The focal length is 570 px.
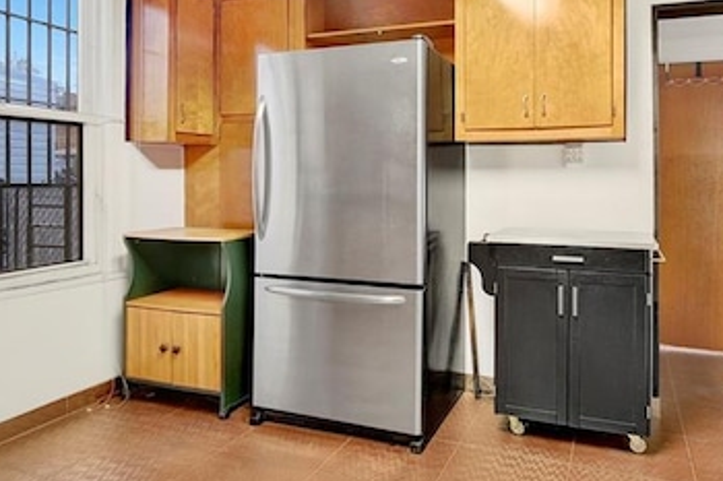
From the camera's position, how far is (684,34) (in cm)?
394

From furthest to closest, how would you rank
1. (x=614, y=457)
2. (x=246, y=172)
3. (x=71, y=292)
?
(x=246, y=172)
(x=71, y=292)
(x=614, y=457)

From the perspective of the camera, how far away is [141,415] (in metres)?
3.21

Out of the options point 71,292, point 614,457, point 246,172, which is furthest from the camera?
point 246,172

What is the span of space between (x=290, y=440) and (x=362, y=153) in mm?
1437

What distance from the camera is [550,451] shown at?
2.71m

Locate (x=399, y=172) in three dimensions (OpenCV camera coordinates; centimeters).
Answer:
(19, -33, 268)

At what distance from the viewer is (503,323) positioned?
283 cm

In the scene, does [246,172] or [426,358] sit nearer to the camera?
[426,358]

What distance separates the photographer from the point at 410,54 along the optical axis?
259 cm

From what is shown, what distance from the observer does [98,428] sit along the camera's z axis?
3050mm

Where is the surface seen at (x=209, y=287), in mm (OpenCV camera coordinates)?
(-932, 280, 3672)

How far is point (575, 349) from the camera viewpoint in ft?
8.80

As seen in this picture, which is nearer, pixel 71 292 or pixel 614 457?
pixel 614 457

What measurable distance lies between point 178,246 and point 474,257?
1.84 meters

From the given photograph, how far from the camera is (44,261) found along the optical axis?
3076 millimetres

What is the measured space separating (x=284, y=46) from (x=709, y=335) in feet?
12.0

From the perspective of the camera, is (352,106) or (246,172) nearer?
(352,106)

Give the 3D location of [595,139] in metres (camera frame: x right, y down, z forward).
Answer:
(1.18, -0.51, 2.79)

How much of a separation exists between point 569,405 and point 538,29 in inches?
72.6

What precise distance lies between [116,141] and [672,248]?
3911mm

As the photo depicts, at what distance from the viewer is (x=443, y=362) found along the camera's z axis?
10.1 feet

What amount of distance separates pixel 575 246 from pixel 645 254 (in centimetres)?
30
